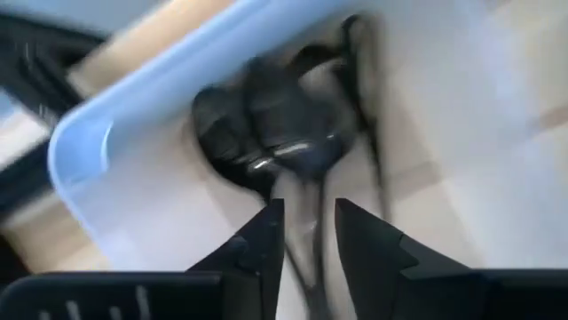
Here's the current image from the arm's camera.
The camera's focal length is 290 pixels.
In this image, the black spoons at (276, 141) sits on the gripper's left.
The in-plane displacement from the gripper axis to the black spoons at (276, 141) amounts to 14 mm left and 23 mm up.
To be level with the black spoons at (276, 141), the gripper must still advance 19 mm.
